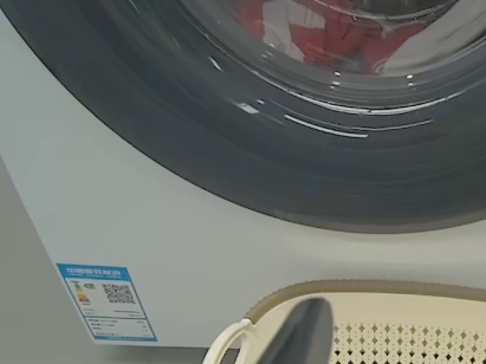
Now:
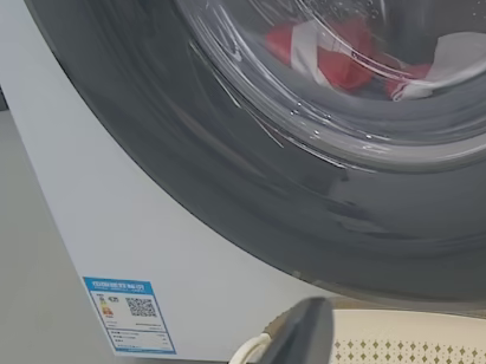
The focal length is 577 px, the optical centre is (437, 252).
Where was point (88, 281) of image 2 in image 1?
[61, 268]
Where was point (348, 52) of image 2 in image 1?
[323, 28]
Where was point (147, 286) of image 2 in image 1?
[123, 272]
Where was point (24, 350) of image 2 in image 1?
[1, 340]
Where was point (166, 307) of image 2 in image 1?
[142, 293]
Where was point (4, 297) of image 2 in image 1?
out of view
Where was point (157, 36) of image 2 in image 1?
[122, 8]
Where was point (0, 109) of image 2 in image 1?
out of view
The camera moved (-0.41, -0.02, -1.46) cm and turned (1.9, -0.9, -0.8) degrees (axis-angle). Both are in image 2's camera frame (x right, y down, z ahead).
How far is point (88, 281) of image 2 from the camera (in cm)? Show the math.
Match in image 1: (61, 268)
Lens distortion: too large to triangulate
Estimated depth ≈ 53.5 cm
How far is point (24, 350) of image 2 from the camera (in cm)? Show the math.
Match in image 1: (1, 340)
Lens distortion: too large to triangulate
Estimated depth ≈ 62.5 cm
